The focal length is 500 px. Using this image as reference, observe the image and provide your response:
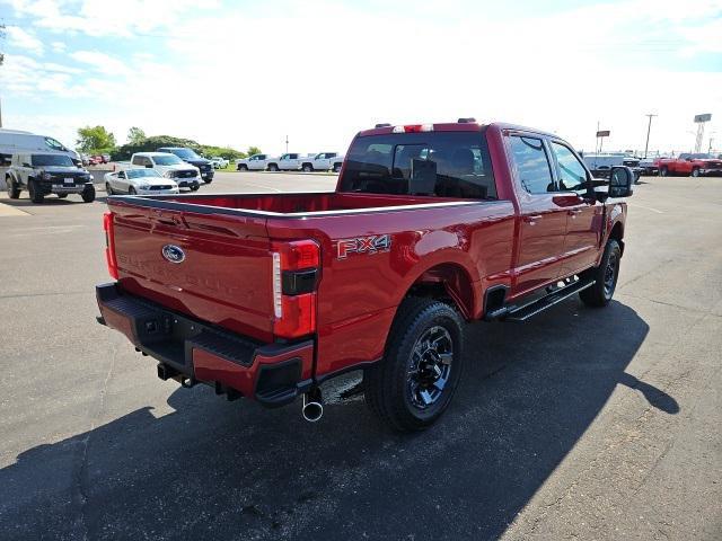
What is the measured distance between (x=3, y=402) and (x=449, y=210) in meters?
3.42

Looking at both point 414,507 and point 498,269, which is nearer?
point 414,507

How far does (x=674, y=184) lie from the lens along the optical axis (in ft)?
102

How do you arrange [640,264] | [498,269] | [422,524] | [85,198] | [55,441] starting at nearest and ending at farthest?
[422,524], [55,441], [498,269], [640,264], [85,198]

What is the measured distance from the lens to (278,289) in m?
2.36

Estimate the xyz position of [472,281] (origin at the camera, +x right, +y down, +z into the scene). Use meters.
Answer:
(0.78, 0.08, 3.52)

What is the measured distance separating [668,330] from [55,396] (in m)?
5.77

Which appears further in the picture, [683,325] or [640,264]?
[640,264]

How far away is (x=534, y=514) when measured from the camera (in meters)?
2.56

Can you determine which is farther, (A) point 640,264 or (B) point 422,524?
(A) point 640,264

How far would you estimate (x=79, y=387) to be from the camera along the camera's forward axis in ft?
12.6

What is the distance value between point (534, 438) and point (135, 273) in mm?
2849

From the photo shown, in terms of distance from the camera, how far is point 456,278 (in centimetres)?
357

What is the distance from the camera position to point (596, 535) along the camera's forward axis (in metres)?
2.42

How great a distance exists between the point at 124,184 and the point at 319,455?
1883 centimetres

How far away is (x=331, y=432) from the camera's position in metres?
3.30

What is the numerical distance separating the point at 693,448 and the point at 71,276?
758 cm

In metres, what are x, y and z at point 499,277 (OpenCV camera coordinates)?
(1.07, 0.06, 3.87)

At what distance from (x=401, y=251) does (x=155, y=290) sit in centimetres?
161

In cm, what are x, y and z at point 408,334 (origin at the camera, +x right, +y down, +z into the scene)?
(29, 39, 303)

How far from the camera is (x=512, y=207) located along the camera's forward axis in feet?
12.7

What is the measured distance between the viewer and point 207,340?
2.63 metres

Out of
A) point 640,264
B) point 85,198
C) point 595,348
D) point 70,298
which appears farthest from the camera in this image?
point 85,198
